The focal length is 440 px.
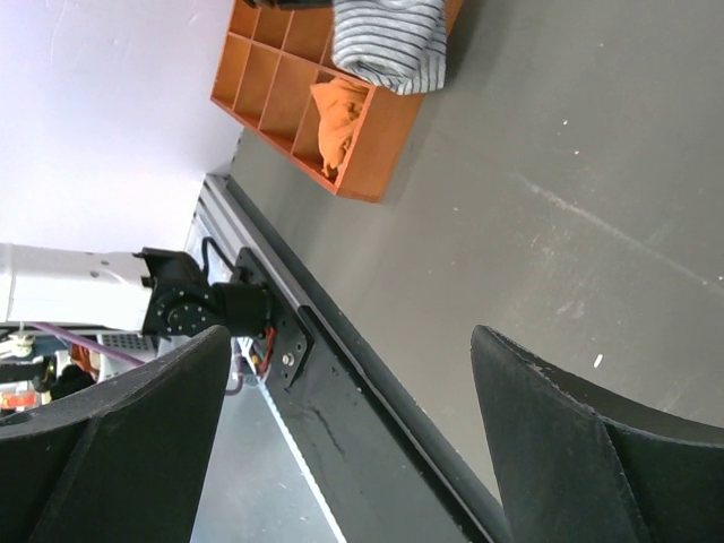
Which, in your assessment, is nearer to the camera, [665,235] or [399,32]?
[665,235]

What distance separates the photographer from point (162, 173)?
69.0 centimetres

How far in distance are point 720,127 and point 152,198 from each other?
0.710 meters

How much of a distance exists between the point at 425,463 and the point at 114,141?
60.1 cm

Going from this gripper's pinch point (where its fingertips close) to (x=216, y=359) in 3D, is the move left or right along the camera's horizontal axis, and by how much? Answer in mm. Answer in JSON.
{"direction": "left", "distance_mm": 39}

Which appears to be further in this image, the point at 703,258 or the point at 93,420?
the point at 703,258

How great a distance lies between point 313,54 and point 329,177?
0.162 m

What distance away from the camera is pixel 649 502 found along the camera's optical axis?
0.060 meters

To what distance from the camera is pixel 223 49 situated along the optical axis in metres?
0.556

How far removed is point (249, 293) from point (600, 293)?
1.178 feet

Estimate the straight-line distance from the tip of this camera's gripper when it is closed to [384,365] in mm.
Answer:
248

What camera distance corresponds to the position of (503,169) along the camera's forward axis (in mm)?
303

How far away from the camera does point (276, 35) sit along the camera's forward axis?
0.490 m

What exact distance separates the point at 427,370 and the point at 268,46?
0.370 m

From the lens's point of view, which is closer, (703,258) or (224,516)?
(703,258)

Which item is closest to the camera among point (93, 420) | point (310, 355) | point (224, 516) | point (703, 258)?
point (93, 420)

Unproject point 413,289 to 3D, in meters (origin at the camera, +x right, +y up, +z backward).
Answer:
(0.042, -0.011, -0.360)

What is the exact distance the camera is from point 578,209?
262 millimetres

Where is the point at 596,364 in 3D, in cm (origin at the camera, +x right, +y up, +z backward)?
(13.3, -5.1, -24.9)

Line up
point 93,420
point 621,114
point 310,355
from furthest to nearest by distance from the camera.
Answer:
point 310,355, point 621,114, point 93,420

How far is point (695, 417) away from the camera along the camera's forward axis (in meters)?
0.213

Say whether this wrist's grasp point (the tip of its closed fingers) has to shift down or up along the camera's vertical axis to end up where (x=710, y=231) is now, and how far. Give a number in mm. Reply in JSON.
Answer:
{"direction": "up", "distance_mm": 41}

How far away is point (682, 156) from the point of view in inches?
8.80

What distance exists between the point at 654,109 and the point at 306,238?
336mm

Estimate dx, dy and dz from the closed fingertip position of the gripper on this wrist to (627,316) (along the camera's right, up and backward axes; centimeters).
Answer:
(14.8, -0.2, -9.0)

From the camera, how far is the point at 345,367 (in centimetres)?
42.1

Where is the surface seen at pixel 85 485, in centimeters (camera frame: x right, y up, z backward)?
(-4.3, -3.3, -6.8)
